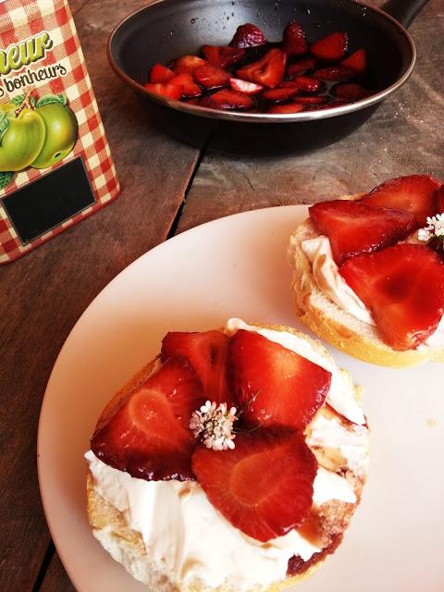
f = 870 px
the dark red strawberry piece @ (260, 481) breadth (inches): 1.4
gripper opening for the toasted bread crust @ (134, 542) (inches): 3.5
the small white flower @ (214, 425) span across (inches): 0.6
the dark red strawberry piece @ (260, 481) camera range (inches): 10.6
